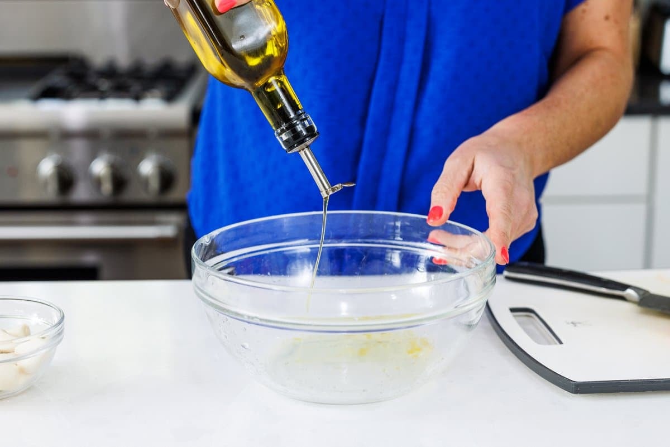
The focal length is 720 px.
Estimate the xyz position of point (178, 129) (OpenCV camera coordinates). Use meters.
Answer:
(-0.37, -0.22, 1.72)

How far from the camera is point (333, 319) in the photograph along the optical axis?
1.88 ft

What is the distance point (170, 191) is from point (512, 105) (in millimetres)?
996

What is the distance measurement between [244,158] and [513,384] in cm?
57

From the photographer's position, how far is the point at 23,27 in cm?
222

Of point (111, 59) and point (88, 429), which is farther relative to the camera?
point (111, 59)

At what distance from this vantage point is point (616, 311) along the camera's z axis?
78 centimetres

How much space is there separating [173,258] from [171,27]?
2.63 ft

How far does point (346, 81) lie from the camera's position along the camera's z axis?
972mm

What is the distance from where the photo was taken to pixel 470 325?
25.0 inches

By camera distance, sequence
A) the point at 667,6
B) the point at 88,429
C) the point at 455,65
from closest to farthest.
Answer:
the point at 88,429 < the point at 455,65 < the point at 667,6

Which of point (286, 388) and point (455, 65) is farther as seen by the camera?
point (455, 65)

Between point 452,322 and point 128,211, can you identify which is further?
point 128,211

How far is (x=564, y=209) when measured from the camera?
189cm

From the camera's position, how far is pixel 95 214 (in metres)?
1.78

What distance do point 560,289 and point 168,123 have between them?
1.13 meters

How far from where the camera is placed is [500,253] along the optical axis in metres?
0.68

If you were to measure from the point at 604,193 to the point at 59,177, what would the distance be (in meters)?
1.36

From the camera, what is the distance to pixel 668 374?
2.11 feet

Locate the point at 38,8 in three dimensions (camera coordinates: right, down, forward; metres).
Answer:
(-0.90, -0.66, 2.20)

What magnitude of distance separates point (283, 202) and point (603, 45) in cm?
52

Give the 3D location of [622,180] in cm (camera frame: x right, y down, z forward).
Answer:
(74, -11, 185)

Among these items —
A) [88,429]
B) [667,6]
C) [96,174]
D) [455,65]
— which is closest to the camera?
[88,429]
